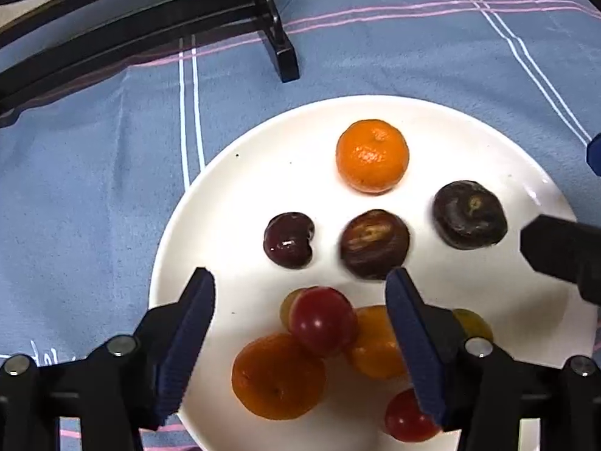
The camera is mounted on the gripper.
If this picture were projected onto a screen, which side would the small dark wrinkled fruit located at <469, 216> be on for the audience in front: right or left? right
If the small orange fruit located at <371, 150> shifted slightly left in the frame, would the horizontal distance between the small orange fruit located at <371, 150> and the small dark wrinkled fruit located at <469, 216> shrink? no
